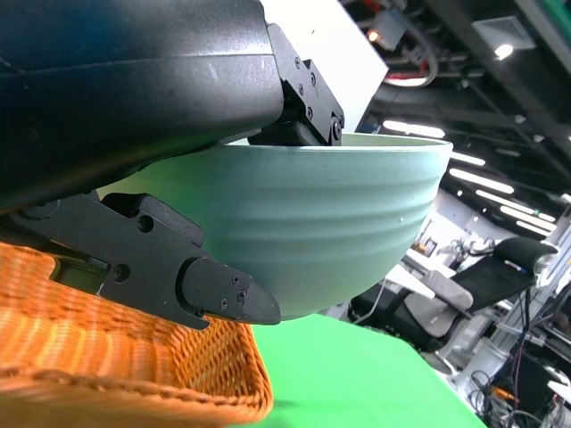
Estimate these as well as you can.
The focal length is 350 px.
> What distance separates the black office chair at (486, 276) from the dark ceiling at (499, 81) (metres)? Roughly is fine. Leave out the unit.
3.0
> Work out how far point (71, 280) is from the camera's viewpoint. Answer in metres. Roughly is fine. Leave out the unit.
0.1
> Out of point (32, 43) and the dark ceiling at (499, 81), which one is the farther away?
dark ceiling at (499, 81)
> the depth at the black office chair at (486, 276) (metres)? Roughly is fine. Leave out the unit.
1.8
